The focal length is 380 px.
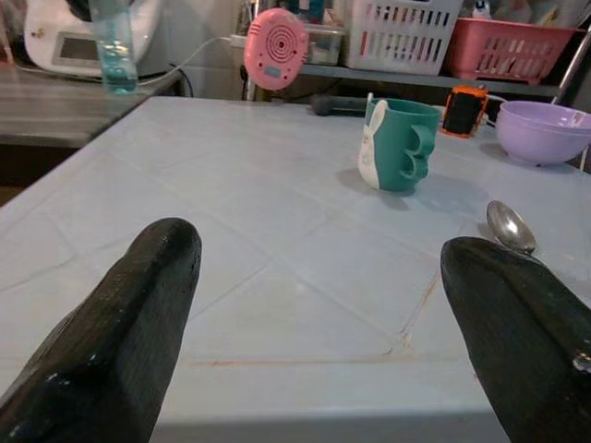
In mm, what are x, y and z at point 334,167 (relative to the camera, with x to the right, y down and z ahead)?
(45, -68, 477)

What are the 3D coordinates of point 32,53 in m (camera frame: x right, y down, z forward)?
(-0.554, -0.349, 0.777)

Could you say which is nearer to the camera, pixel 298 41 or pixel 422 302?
pixel 422 302

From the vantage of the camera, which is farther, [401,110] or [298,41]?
[298,41]

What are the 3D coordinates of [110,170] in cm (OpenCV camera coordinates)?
(-20.8, -5.7, 41.2)

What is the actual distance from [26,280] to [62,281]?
22mm

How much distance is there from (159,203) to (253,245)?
4.45 inches

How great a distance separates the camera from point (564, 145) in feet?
1.78

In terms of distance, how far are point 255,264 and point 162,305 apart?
20.6 cm

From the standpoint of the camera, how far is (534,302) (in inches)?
2.61

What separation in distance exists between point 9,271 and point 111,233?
0.234 ft

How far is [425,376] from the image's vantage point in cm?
20.4

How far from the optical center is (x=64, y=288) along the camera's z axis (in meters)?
0.24

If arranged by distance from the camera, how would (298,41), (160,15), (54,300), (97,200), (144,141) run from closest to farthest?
(54,300) → (97,200) → (144,141) → (298,41) → (160,15)

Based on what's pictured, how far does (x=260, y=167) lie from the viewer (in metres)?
0.46

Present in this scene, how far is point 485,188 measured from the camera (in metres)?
0.47

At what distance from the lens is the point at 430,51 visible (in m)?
0.79

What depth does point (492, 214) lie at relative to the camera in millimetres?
358

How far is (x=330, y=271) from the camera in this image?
0.28 metres

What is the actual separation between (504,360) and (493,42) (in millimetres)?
908

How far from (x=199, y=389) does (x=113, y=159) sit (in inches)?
13.58

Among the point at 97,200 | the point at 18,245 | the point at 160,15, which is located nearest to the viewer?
the point at 18,245

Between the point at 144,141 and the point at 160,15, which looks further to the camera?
the point at 160,15
